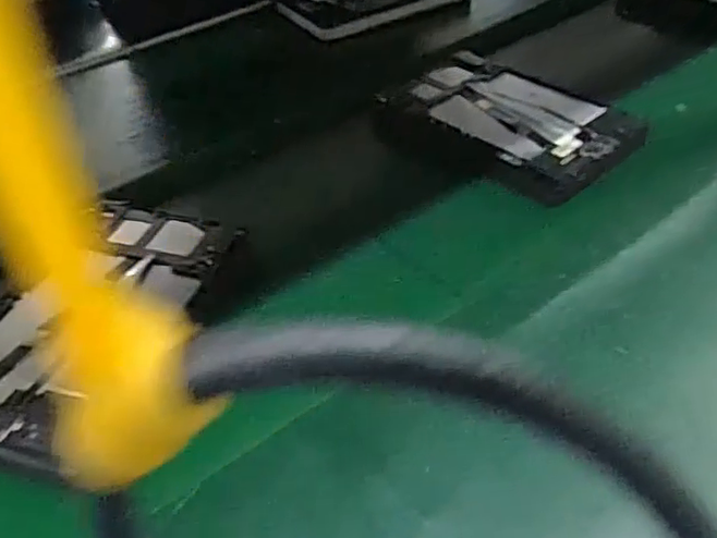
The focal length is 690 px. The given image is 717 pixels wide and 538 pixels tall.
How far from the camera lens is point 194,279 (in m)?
0.536

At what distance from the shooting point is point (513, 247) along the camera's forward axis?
0.556 m

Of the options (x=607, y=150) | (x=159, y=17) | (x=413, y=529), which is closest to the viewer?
(x=413, y=529)

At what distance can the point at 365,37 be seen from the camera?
0.886m

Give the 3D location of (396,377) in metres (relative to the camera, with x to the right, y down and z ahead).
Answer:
(0.026, 0.074, 0.469)

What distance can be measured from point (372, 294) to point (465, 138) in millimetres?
208

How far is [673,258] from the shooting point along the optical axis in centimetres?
54.4

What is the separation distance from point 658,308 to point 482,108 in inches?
10.99

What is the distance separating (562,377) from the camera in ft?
1.521

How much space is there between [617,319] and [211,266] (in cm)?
30.8

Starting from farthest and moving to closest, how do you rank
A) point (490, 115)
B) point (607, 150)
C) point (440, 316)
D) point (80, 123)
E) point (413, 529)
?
point (80, 123) → point (490, 115) → point (607, 150) → point (440, 316) → point (413, 529)

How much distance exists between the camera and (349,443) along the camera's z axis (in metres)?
0.433

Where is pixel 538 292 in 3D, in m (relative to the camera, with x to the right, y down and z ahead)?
(0.136, 0.018, 0.520)

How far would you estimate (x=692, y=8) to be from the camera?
2.900ft

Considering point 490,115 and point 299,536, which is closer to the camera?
point 299,536

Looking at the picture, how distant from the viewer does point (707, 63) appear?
2.402 ft

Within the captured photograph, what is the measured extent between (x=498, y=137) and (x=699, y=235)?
0.639ft

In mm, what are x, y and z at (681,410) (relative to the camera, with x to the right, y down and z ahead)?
(214, 93, 457)

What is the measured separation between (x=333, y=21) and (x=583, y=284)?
541mm

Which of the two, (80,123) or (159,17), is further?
(80,123)

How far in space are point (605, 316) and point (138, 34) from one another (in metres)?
0.747

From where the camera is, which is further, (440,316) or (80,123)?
(80,123)

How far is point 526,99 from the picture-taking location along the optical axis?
2.281 ft
